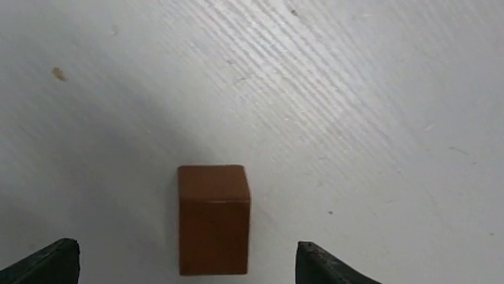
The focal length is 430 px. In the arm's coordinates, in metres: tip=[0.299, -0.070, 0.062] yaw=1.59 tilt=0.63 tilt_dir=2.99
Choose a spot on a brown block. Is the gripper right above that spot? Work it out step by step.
Brown block: pixel (214, 192)
Going straight down, the gripper lands at: (179, 225)
Error right in the image ≈ 0.015 m
Error up in the image ≈ 0.013 m
Image right, in the arm's axes = (cos(yaw), sin(yaw)) = (cos(1.59), sin(1.59)) = (-0.019, 1.000)
Image up, in the arm's axes = (-sin(yaw), cos(yaw)) = (-1.000, -0.019)
Move = error right · image right + error up · image up = 0.015 · (-0.019, 1.000) + 0.013 · (-1.000, -0.019) = (-0.013, 0.015) m
New position = tip + move = (0.299, -0.070) + (-0.013, 0.015) = (0.286, -0.055) m
Length of the move = √((-0.013)² + 0.015²) = 0.01985 m
Lined up (within 0.02 m)? 0.01985 < 0.02, so yes
